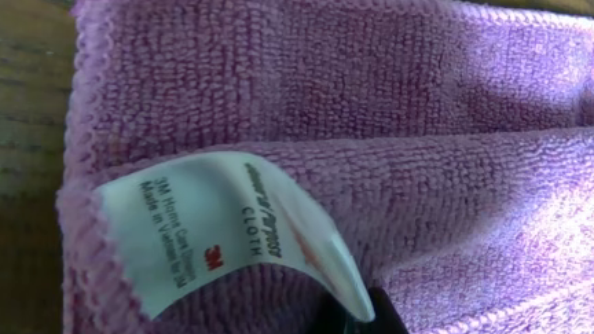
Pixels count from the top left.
<question>Ranking the surface at [568, 210] and the surface at [116, 129] by distance from the camera, which comes out farther?</question>
<answer>The surface at [568, 210] sits farther back.</answer>
<question>Ranking the surface at [582, 164] and the surface at [105, 173] by distance from the camera, which comes out farther?</question>
<answer>The surface at [582, 164] sits farther back.</answer>
<question>Distance, the surface at [116, 129] to the surface at [568, 210]? Measure in m.</question>
<answer>Around 0.105 meters, point to point.</answer>
<question>How much distance lies between the surface at [323, 327] and the surface at [359, 292], point to point? Measure in m.</question>
<answer>That's roughly 0.009 meters.</answer>
<question>From the camera, how far is the surface at [323, 327]? Measure in m.</question>
<answer>Estimated at 0.074 meters.</answer>
<question>For this image, determine the depth of the surface at [132, 311]. Measure in m.</question>
<answer>Depth: 0.075 meters.</answer>
<question>I want to know how far the surface at [359, 292] is from the camera. Measure in m.</question>
<answer>About 0.078 meters.</answer>
